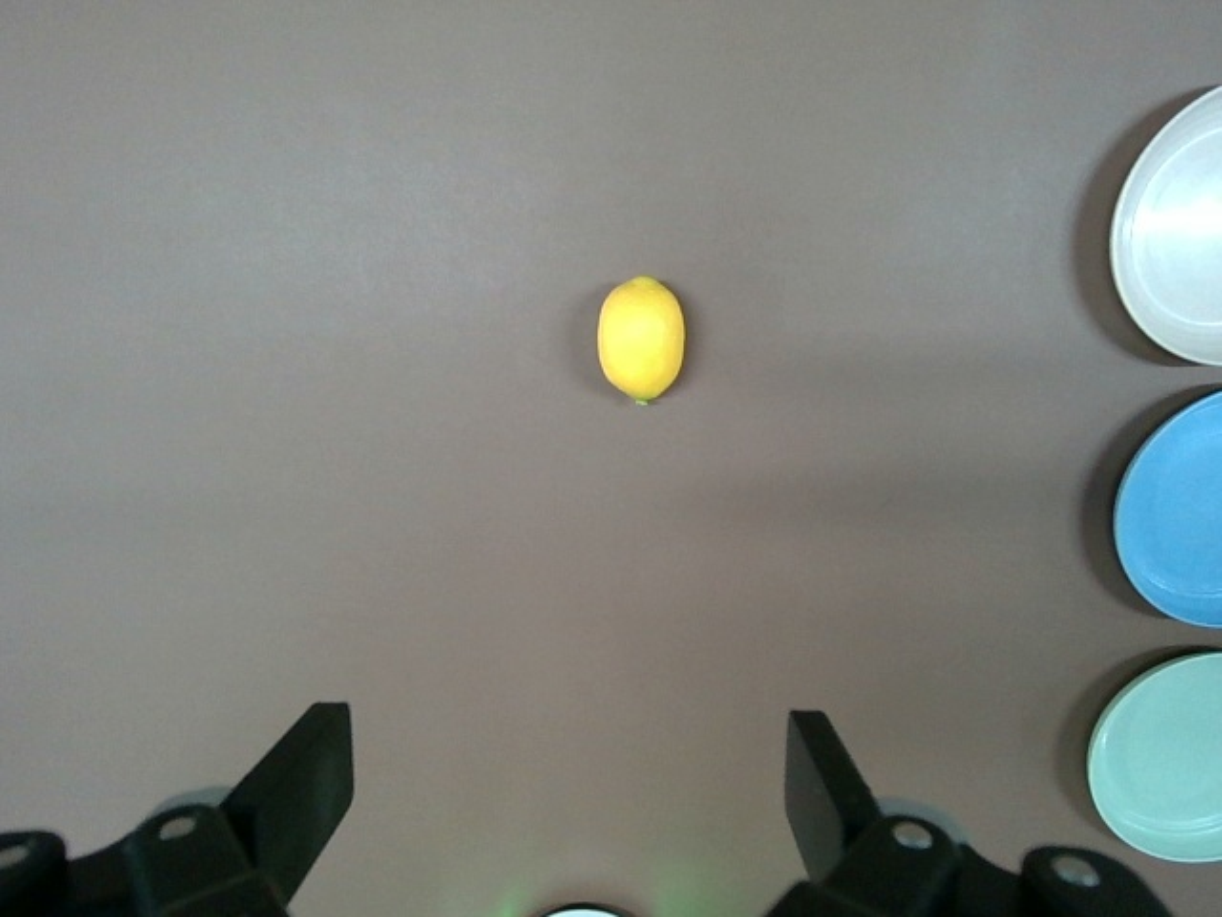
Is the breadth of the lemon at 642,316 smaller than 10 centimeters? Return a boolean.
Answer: True
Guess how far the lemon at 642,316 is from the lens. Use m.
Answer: The lemon at 642,316 sits about 0.509 meters away.
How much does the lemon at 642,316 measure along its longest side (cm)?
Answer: My estimate is 8.9 centimeters.
